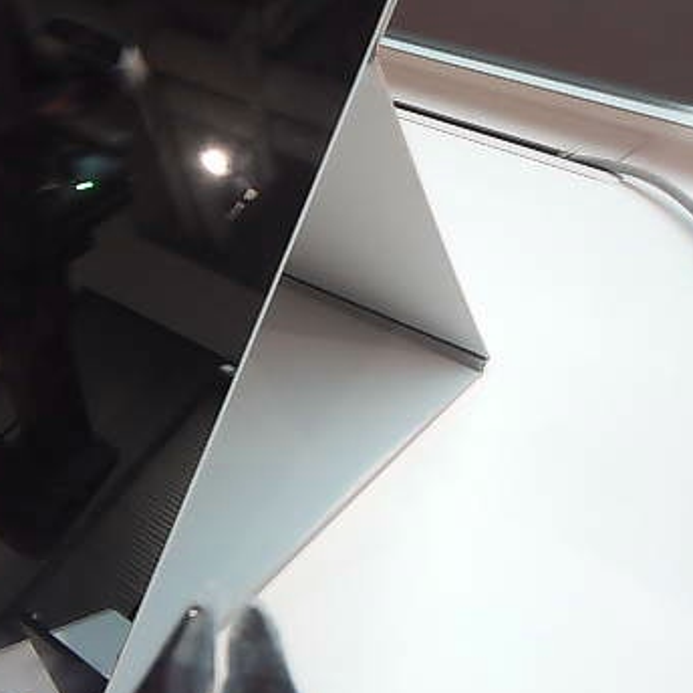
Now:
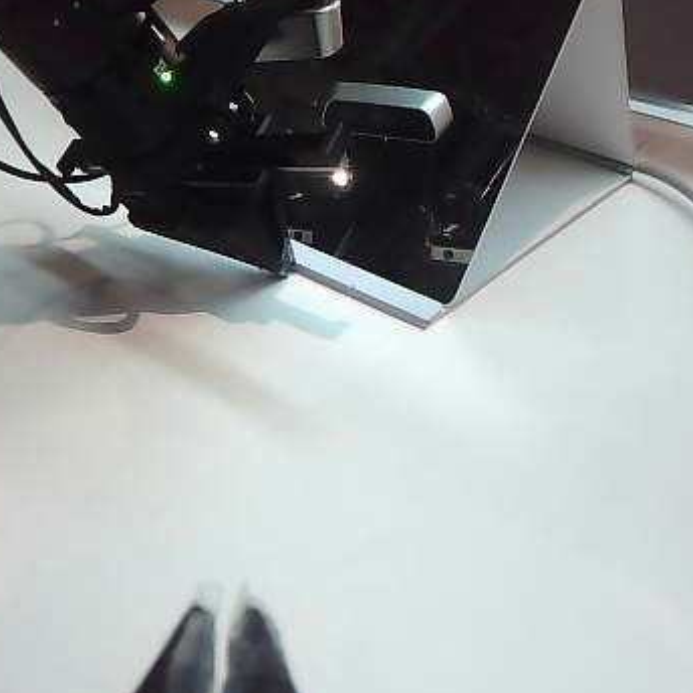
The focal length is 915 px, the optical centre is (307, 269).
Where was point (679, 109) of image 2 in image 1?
[677, 110]
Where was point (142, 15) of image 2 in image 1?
moved
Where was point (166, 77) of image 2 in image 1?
moved
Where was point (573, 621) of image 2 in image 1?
[574, 638]
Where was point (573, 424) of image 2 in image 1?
[573, 436]
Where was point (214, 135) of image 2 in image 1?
moved
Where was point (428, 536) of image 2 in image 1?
[430, 553]
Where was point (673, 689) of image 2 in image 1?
out of view
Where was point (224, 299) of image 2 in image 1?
hidden
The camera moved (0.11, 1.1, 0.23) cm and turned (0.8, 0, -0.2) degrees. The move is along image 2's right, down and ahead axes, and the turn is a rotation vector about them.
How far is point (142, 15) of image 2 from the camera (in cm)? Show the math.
Match in image 1: it moved, so can't triangulate
Depth by eye ≈ 36.1 cm
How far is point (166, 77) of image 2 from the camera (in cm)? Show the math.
Match in image 1: it moved, so can't triangulate
Depth by eye ≈ 37.6 cm
